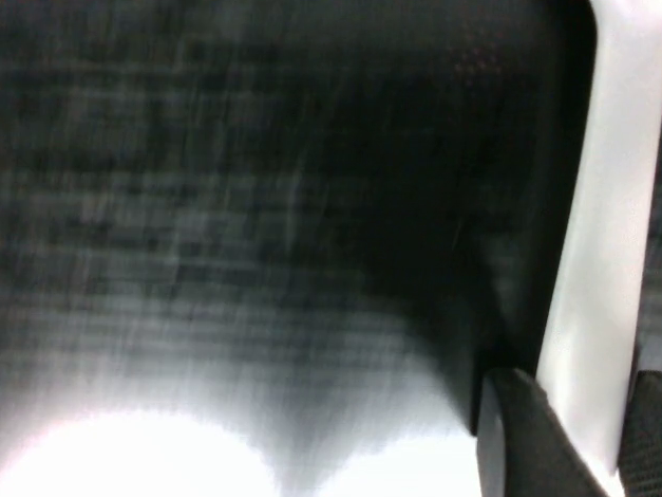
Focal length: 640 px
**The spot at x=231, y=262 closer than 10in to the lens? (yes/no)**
Yes

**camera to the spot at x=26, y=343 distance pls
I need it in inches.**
It's roughly 4.7in from the lens.

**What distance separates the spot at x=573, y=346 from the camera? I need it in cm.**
11.4cm.

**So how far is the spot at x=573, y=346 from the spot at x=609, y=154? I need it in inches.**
1.3in or so.

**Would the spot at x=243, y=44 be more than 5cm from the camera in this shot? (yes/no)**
Yes

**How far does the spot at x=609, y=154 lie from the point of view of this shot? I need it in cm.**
Depth: 10.8cm.

